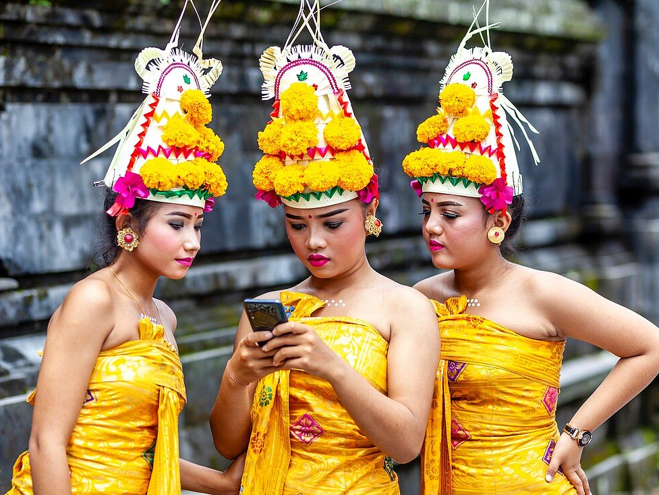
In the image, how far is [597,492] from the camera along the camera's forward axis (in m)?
14.0

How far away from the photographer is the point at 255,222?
11.0 m

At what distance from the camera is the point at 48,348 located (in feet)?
17.2

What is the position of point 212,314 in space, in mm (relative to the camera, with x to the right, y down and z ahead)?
(-680, 389, 10220)

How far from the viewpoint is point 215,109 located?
34.2 feet

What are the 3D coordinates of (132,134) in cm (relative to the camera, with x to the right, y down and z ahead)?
(-65, -37, 578)

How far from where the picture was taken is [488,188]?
20.6 ft

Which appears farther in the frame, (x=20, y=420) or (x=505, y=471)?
(x=20, y=420)

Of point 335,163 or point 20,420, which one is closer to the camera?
point 335,163

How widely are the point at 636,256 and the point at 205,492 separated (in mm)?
10293

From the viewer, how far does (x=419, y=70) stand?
13155 millimetres

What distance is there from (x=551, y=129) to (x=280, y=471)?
10356 mm

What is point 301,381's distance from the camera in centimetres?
566

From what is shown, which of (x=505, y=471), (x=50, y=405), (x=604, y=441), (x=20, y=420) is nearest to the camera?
(x=50, y=405)

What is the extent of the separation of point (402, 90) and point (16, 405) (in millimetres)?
5621

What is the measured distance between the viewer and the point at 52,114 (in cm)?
874

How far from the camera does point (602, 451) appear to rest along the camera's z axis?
572 inches

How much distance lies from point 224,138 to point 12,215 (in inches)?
93.1

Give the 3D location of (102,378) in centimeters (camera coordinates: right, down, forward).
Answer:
(-69, 40, 536)

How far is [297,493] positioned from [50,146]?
3647 millimetres

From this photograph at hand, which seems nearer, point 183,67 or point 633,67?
point 183,67

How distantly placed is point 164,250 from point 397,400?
2.93ft

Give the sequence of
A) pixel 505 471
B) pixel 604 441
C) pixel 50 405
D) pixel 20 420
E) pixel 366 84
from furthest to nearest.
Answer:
pixel 604 441 → pixel 366 84 → pixel 20 420 → pixel 505 471 → pixel 50 405
